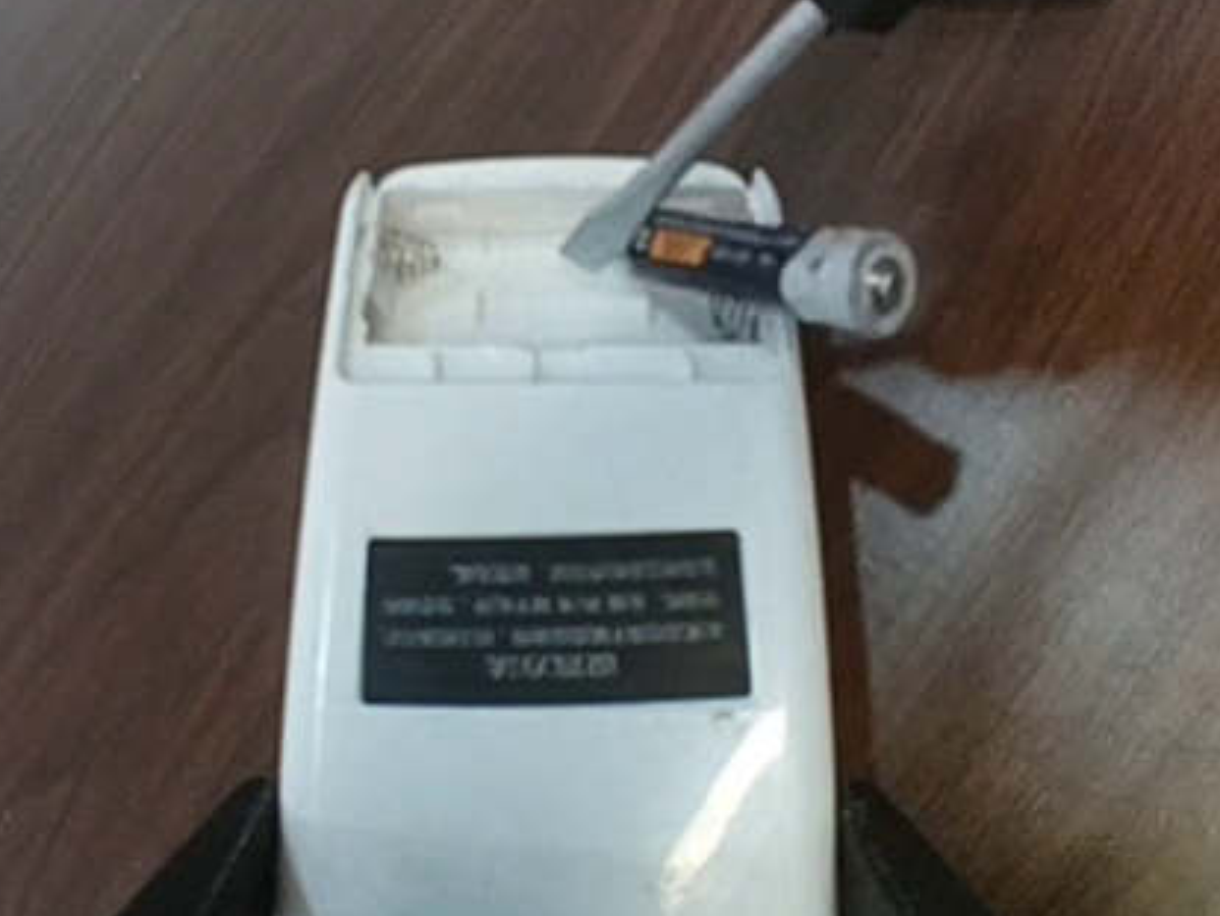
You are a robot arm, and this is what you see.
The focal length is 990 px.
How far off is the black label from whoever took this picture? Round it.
approximately 0.09 m
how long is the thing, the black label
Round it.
approximately 0.04 m
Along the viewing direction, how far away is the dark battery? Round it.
approximately 0.11 m
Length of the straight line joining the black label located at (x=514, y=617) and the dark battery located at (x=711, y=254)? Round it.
approximately 0.04 m
